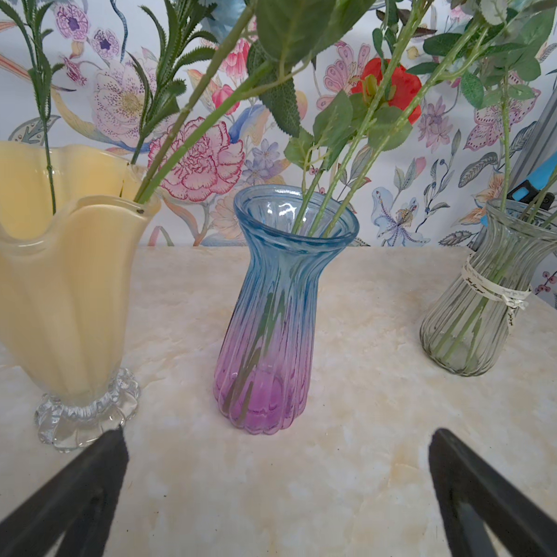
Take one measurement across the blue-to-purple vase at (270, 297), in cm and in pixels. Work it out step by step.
True size ~ 21.8 cm
Edge pixels: (232, 424), (302, 196)
Size in pixels = sqrt((302 - 232)**2 + (424 - 196)**2) = 239 px
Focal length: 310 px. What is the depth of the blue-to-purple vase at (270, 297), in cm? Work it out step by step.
Distance = focal length * true size / size in pixels = 310 * 21.8 / 239 = 28.3 cm
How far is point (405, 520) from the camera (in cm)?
28.3
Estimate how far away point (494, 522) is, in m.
0.07
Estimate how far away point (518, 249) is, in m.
0.36
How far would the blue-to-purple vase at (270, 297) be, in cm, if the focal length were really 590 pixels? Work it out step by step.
Distance = focal length * true size / size in pixels = 590 * 21.8 / 239 = 53.8 cm
